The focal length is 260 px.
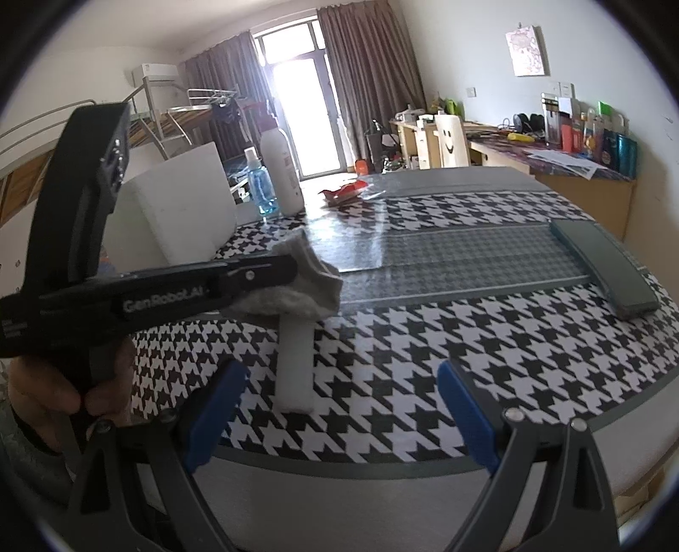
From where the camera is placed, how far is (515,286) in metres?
0.18

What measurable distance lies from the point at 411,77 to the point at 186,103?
11.197ft

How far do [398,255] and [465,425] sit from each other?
192 mm

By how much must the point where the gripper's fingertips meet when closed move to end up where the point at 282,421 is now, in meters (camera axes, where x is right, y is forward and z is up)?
(-0.035, 0.009, -0.042)

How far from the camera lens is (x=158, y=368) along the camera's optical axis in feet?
0.63

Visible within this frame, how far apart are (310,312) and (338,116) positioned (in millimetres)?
3948

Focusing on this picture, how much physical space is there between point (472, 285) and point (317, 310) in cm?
12.7

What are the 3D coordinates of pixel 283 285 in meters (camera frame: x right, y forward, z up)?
(-0.035, 0.161, 0.002)

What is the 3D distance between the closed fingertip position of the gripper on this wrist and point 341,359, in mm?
40

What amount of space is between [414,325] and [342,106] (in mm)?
3800

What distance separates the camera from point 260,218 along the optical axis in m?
0.44

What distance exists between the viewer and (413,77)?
258.3 centimetres

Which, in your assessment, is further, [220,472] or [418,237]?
[418,237]

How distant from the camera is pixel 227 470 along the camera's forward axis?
11.5cm

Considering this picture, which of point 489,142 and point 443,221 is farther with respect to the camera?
point 489,142

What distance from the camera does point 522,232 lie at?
23.9 cm

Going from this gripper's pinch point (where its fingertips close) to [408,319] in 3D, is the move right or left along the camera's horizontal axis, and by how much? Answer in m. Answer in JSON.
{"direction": "right", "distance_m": 0.049}

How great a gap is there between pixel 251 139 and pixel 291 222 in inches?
136.48

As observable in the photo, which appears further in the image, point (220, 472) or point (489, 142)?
point (489, 142)

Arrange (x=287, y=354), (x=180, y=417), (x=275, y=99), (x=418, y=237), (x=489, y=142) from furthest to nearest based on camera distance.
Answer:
(x=275, y=99), (x=489, y=142), (x=418, y=237), (x=287, y=354), (x=180, y=417)

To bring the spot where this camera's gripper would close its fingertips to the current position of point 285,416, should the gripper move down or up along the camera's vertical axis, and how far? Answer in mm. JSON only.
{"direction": "down", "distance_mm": 40}

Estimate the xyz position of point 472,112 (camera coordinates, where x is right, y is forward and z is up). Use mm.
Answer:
(1126, 1620, 1505)

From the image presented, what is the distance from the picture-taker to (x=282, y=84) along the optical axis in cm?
289.8

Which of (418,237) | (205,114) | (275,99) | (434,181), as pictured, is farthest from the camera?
(275,99)

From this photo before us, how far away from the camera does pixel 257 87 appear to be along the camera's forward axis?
9.077 feet

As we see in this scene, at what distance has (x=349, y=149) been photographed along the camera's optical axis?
346.2cm

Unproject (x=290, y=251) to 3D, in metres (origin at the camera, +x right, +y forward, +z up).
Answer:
(-0.032, 0.164, 0.024)
